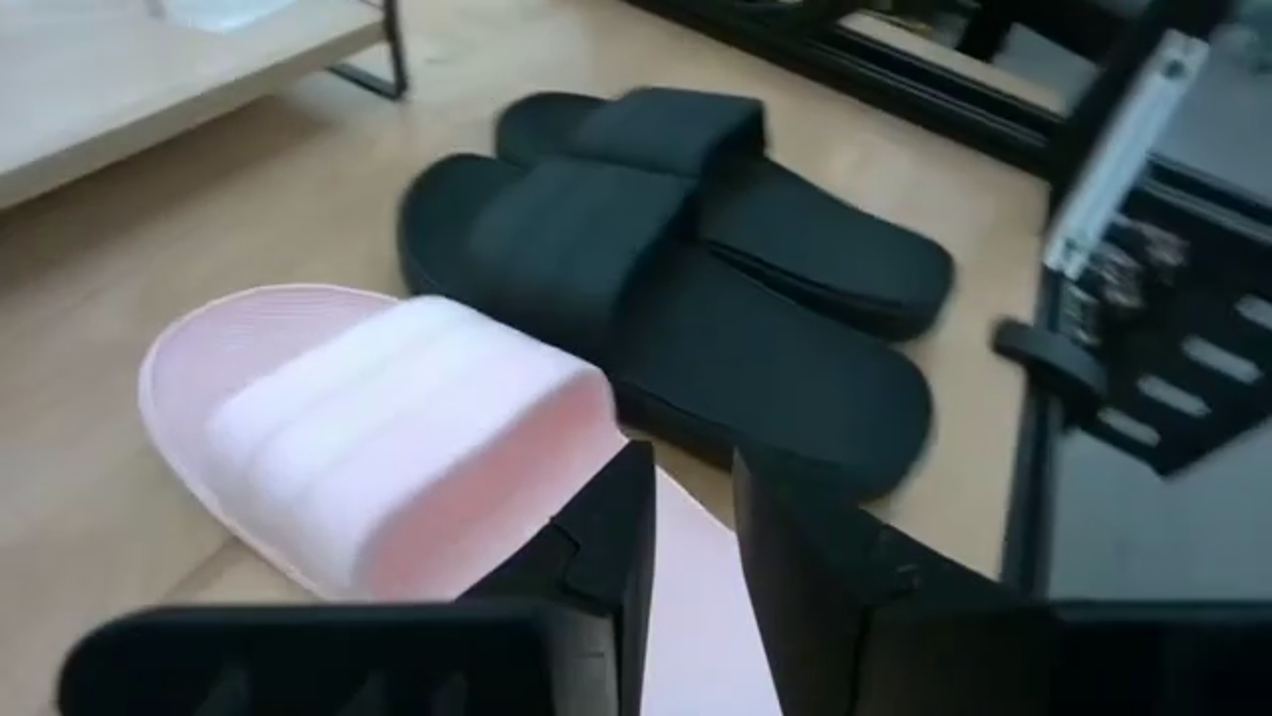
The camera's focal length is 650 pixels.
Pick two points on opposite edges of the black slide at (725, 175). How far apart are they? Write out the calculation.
Actual size: about 23.5 cm
Edges: (553, 93), (951, 283)
Apparent size = sqrt((951 - 553)^2 + (283 - 93)^2) = 441 px
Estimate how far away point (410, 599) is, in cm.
17.2
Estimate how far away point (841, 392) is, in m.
0.25
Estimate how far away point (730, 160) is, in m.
0.32
